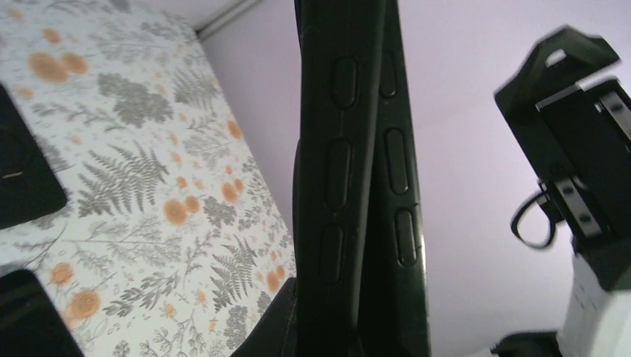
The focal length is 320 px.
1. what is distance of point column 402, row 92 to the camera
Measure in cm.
~5.7 centimetres.
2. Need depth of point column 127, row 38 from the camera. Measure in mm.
~532 millimetres.
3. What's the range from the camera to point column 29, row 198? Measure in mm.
~314 millimetres.
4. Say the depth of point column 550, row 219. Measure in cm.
~22.6 centimetres.
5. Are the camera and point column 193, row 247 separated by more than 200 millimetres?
Yep.
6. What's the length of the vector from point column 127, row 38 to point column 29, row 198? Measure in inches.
~13.2 inches.
